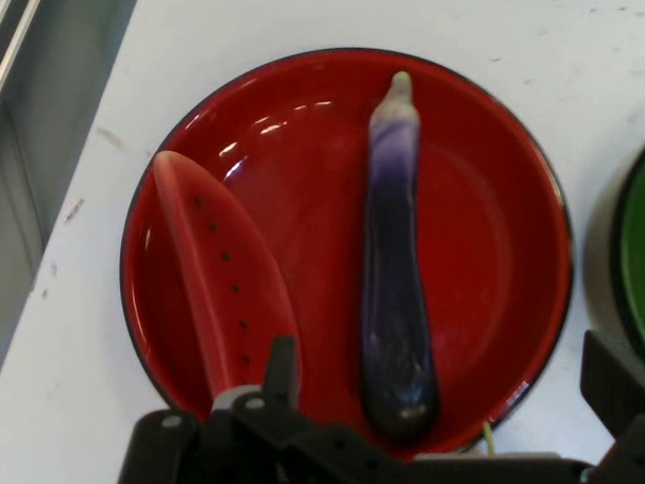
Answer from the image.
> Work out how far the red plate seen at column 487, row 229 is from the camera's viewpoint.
From the viewpoint of this photo, the red plate seen at column 487, row 229 is 36.8 cm away.
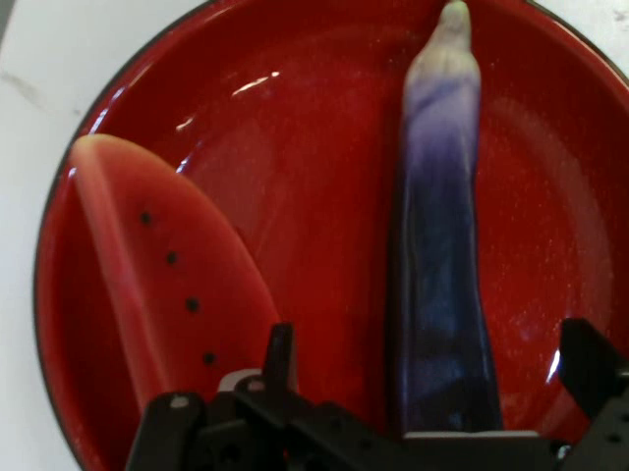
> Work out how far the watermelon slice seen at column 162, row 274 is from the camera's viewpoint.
From the viewpoint of this photo, the watermelon slice seen at column 162, row 274 is 18.6 cm away.
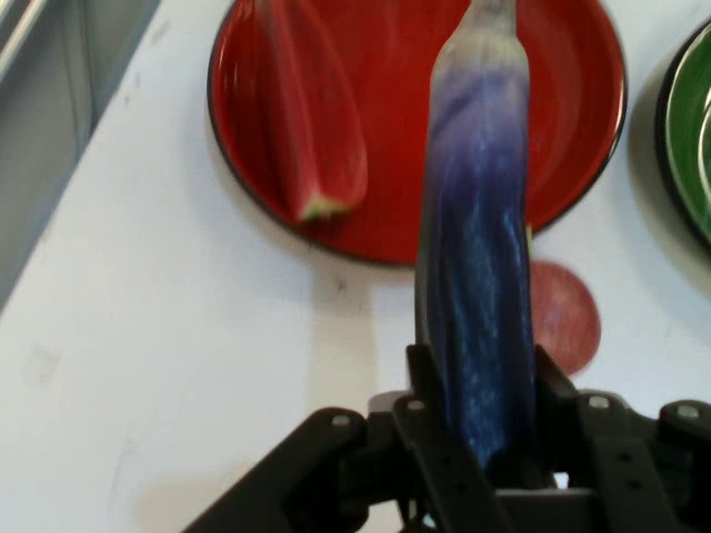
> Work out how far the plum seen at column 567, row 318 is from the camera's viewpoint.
From the viewpoint of this photo, the plum seen at column 567, row 318 is 33.6 cm away.
